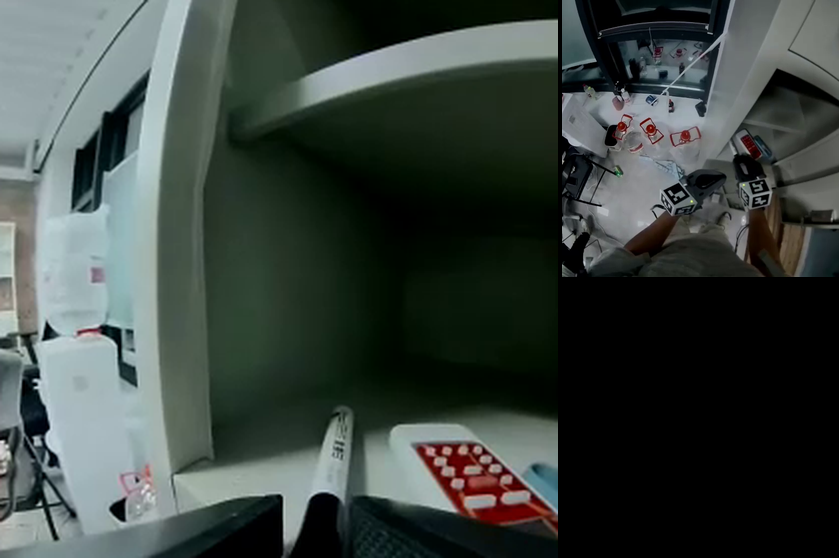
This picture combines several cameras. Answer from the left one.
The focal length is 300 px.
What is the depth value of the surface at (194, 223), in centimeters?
15.9 centimeters

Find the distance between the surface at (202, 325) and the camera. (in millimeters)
163 millimeters

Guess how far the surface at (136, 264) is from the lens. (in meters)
0.156 meters

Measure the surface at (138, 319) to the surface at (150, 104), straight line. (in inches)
4.5 inches

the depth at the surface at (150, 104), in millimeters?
154 millimeters

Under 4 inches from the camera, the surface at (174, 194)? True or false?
false

